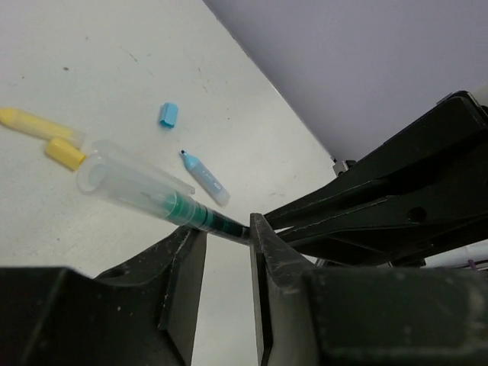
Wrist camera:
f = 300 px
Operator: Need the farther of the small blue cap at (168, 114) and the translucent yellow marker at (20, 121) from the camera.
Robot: The small blue cap
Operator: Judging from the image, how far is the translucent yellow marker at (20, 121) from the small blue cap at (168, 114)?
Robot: 190 millimeters
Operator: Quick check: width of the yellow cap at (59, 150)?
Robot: 24 millimeters
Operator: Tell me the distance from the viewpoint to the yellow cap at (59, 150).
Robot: 346 millimeters
